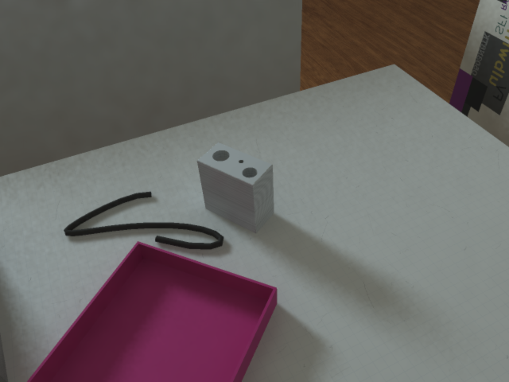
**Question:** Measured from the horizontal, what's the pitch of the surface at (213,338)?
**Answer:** 0°

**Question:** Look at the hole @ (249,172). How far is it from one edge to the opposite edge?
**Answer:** 15 mm

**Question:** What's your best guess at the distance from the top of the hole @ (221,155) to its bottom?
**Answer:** 9 mm

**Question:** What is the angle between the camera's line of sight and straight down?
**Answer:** 46°

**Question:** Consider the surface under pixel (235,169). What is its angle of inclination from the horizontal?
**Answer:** 0°

